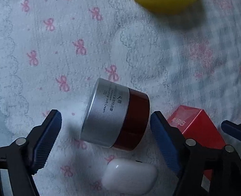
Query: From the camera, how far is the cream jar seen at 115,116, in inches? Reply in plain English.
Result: The depth of the cream jar seen at 115,116 is 3.5 inches.
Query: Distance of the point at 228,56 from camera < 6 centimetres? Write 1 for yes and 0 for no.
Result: 0
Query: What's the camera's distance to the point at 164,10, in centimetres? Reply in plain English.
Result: Along the camera's viewing axis, the point at 164,10 is 12.3 centimetres out.
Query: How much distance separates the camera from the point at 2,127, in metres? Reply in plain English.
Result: The point at 2,127 has a depth from the camera of 0.114 metres.
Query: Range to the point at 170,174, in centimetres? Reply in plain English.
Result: The distance between the lens and the point at 170,174 is 15.3 centimetres.
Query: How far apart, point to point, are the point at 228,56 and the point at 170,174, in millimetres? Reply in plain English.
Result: Measured in 3D, the distance from the point at 228,56 to the point at 170,174 is 161 millimetres.
